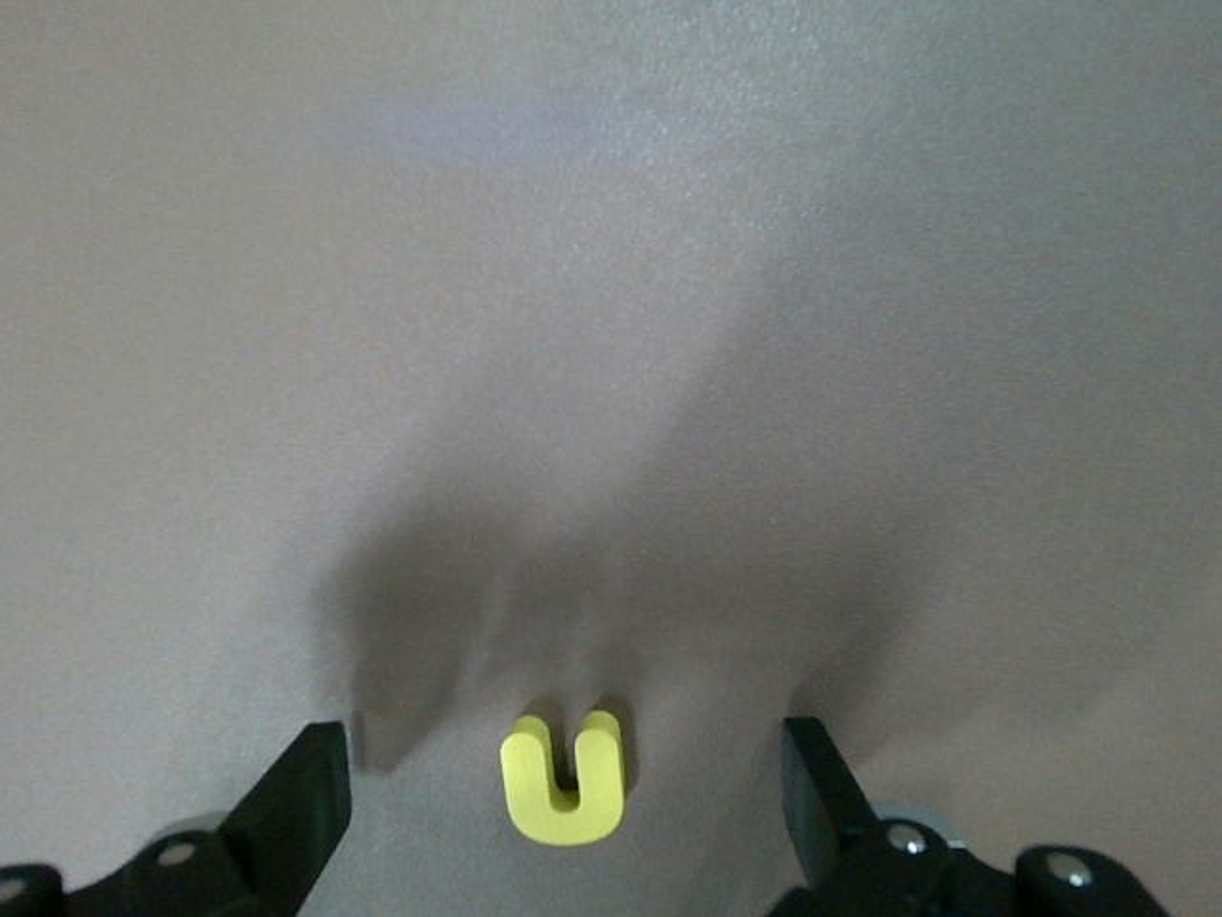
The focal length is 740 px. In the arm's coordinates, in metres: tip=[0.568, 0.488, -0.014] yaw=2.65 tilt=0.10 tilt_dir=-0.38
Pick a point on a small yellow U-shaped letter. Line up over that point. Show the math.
Small yellow U-shaped letter: at (554, 816)
Spot straight below the gripper: (566, 730)
Gap right in the picture ~ 0.000 m
Gap up in the picture ~ -0.008 m
Picture right, in the arm's axes = (cos(yaw), sin(yaw)) = (cos(2.65), sin(2.65)) = (-0.882, 0.472)
Picture up, in the arm's axes = (-sin(yaw), cos(yaw)) = (-0.472, -0.882)
Move = gap right * picture right + gap up * picture up = 0.000 * (-0.882, 0.472) + (-0.008) * (-0.472, -0.882) = (0.004, 0.007) m
New position = tip + move = (0.568, 0.488) + (0.004, 0.007) = (0.572, 0.495) m
Distance to move = sqrt(0.004**2 + 0.007**2) = 0.008 m
Lined up already (within 0.02 m)? 0.008 < 0.02, so yes
